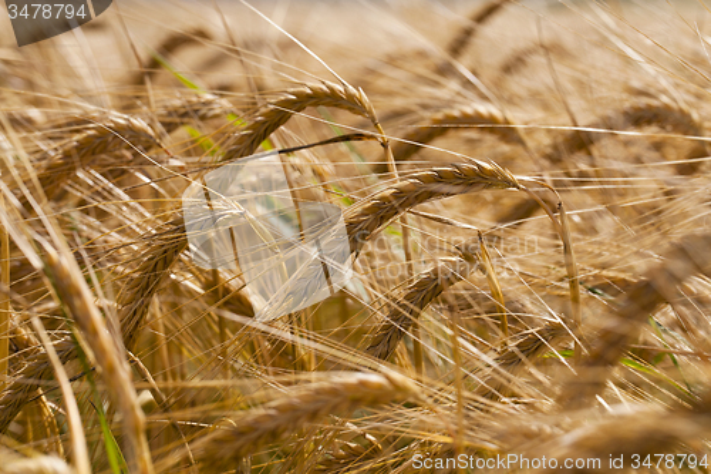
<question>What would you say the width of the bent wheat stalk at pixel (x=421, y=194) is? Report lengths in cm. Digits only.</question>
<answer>1.1</answer>
